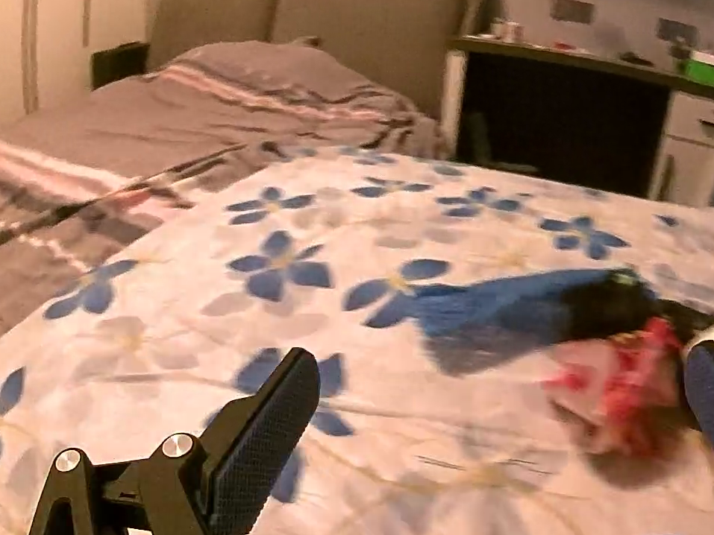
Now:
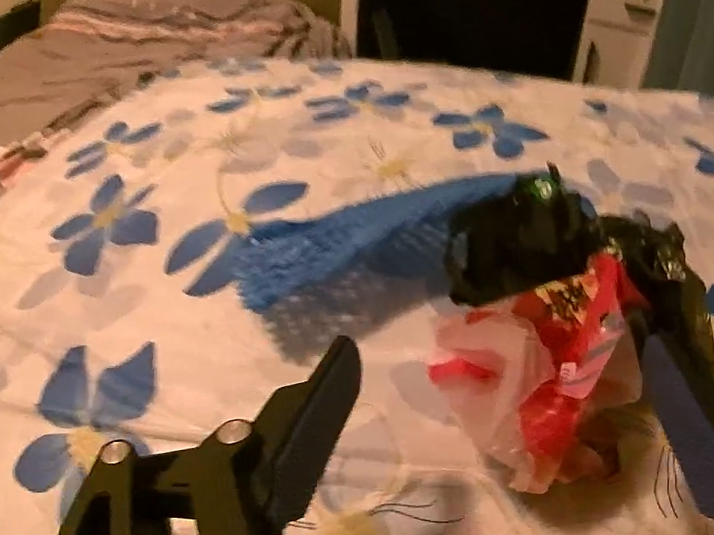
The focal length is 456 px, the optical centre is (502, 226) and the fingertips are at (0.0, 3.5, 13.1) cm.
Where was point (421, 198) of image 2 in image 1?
[539, 280]
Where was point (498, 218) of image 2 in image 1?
[592, 298]
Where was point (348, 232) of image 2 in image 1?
[493, 297]
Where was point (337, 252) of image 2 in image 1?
[488, 308]
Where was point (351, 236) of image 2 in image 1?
[495, 299]
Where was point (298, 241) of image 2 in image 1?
[457, 299]
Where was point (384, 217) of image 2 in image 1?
[515, 290]
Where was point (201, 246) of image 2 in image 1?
[371, 295]
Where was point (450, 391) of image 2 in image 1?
[554, 401]
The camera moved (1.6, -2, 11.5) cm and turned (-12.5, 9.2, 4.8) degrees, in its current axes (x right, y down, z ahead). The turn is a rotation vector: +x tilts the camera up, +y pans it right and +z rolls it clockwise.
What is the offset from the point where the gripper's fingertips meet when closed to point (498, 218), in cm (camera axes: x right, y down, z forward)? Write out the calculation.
Same point in image 1: (592, 298)
Lens distortion: too large to triangulate
Depth ≈ 21.3 cm
Right of the camera = (x - centre x) · depth / focal length = (498 - 502) · 21.3 / 456 = -0.2 cm
Down from the camera = (y - centre y) · depth / focal length = (218 - 226) · 21.3 / 456 = -0.4 cm
Offset = (right, down, depth) - fingertips = (-0.2, -0.4, 21.3) - (0.0, 3.5, 13.1) = (-0.2, -3.9, 8.2) cm
Between the fingers? no
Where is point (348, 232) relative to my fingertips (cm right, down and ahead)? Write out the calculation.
Same point in image 1: (493, 297)
Lens distortion: too large to triangulate
Depth ≈ 20.3 cm
Right of the camera ≈ -7.1 cm
Down from the camera ≈ 0.3 cm
Offset = (right, down, depth) - fingertips = (-7.1, 0.3, 20.3) - (0.0, 3.5, 13.1) = (-7.1, -3.2, 7.2) cm
Between the fingers? no
